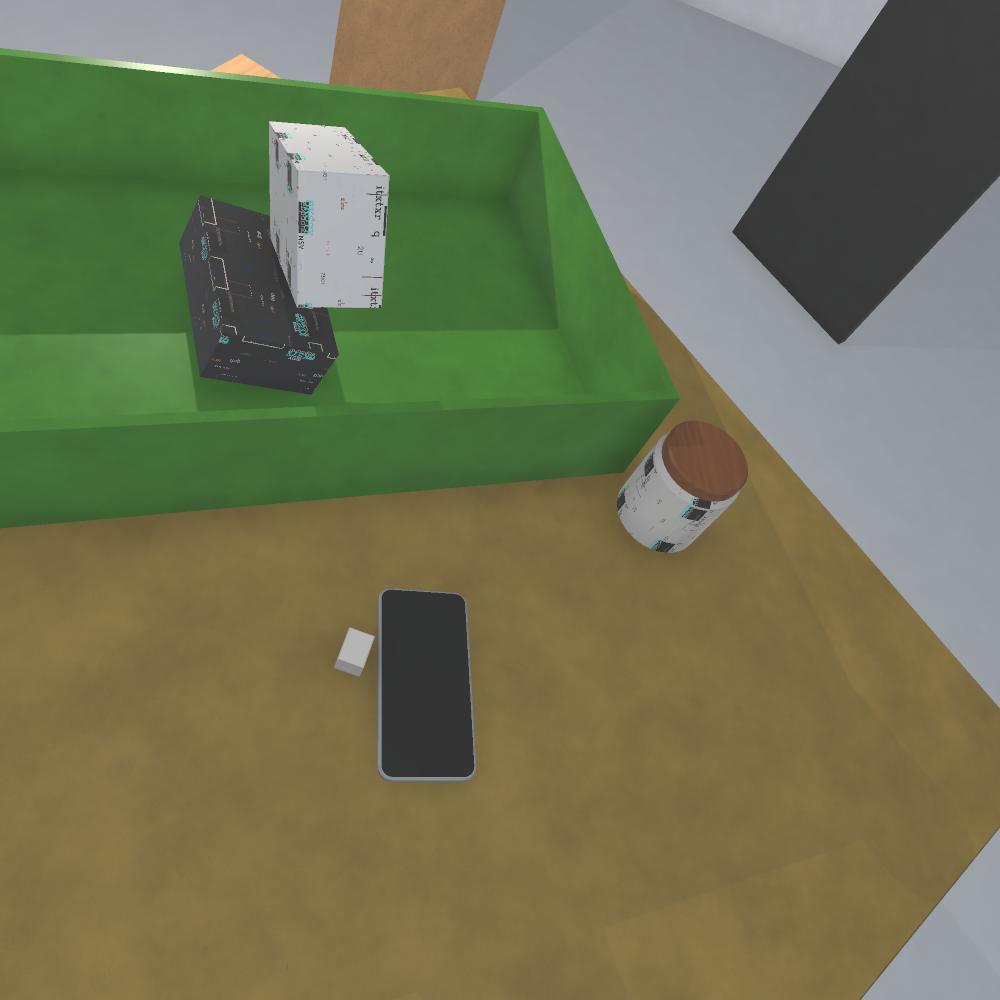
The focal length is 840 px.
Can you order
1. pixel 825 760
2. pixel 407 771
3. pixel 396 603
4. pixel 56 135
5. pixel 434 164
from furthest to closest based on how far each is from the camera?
pixel 434 164
pixel 56 135
pixel 825 760
pixel 396 603
pixel 407 771

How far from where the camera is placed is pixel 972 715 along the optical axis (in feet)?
2.66

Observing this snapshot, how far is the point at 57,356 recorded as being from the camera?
0.71 m

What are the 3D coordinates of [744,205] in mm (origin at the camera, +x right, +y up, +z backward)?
(765, 922, -2635)

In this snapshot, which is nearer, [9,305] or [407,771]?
[407,771]

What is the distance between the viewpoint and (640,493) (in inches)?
30.02

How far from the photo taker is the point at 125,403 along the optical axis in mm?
705

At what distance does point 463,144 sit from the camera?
3.025ft

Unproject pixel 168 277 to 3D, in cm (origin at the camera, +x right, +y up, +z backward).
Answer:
(-31.1, 20.9, -78.9)

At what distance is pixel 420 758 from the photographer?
61.9 cm

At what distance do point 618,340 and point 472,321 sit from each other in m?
0.16

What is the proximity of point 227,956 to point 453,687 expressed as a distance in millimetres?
233

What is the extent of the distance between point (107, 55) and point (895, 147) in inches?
77.57

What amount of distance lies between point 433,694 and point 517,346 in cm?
39.5

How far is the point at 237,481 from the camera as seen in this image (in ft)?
2.16

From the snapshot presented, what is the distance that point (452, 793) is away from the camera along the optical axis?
0.62m

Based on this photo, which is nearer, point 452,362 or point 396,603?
point 396,603
